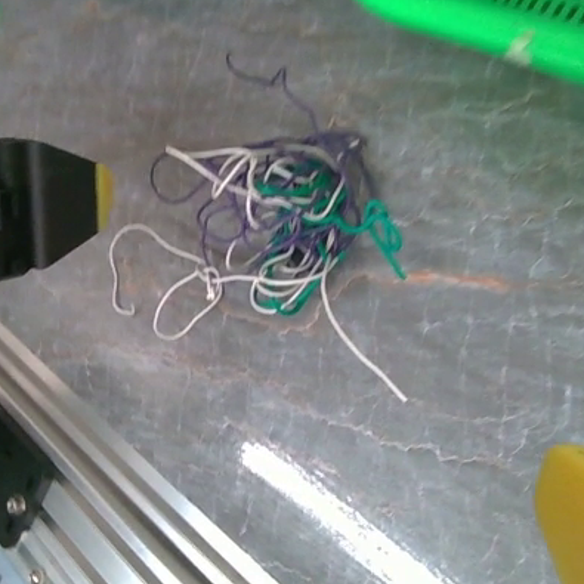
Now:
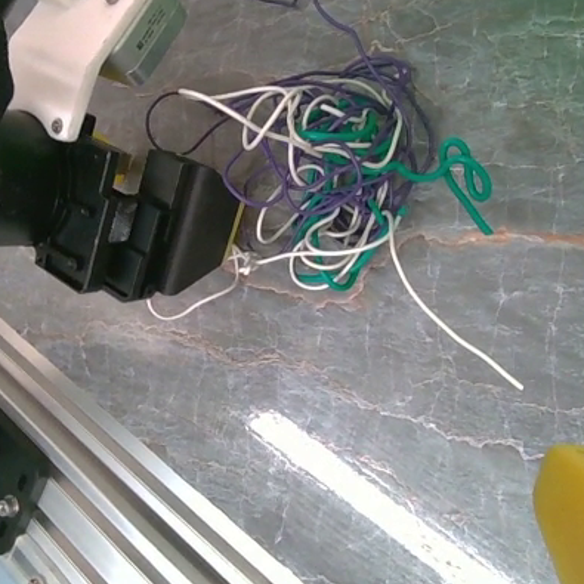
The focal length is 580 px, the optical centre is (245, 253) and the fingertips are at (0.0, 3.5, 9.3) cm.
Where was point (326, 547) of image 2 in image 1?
[281, 538]
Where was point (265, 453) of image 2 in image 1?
[235, 456]
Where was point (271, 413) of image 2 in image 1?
[241, 422]
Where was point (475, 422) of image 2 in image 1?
[402, 429]
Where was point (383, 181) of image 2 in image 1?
[330, 229]
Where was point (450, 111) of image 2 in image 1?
[390, 175]
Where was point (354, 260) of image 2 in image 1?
[300, 290]
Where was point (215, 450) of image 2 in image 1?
[194, 454]
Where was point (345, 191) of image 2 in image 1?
[295, 235]
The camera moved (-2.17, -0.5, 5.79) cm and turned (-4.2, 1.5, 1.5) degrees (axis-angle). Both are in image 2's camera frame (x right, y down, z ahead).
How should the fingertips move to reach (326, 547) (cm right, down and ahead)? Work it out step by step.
Same point in image 1: (281, 538)
Lens distortion: small
Without the rotation = (281, 538) rotated by (4.2, -1.5, -1.5) degrees = (272, 486)
Disparity in y = 486 - 547 = -61 px
Pixels from centre = 486 - 253 = 233 px
Depth = (focal length * move down - pixels from centre * move ahead) / disparity = (580 * (-0.5) - 233 * 5.79) / (-61) = (-290 - 1349.07) / (-61) = -1639.07 / (-61) = 26.9 cm
Right of the camera ≈ 3.8 cm
Down from the camera ≈ 13.8 cm
From the fingertips = (right, down, depth) - fingertips = (3.8, 13.8, 26.9) - (0.0, 3.5, 9.3) = (3.8, 10.3, 17.6) cm
Between the fingers? no
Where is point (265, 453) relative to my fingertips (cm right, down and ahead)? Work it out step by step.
Same point in image 1: (235, 456)
Lens distortion: small
Without the rotation = (235, 456) rotated by (4.2, -1.5, -1.5) degrees = (225, 410)
Disparity in y = 410 - 453 = -43 px
Pixels from centre = 410 - 253 = 157 px
Depth = (focal length * move down - pixels from centre * move ahead) / disparity = (580 * (-0.5) - 157 * 5.79) / (-43) = (-290 - 909.03) / (-43) = -1199.03 / (-43) = 27.9 cm
Right of the camera = (x - centre x) * depth / focal length = (265 - 245) * 27.9 / 580 = 1.0 cm
Down from the camera = (y - centre y) * depth / focal length = (453 - 253) * 27.9 / 580 = 9.6 cm
From the fingertips = (right, down, depth) - fingertips = (1.0, 9.6, 27.9) - (0.0, 3.5, 9.3) = (1.0, 6.1, 18.6) cm
Between the fingers? no
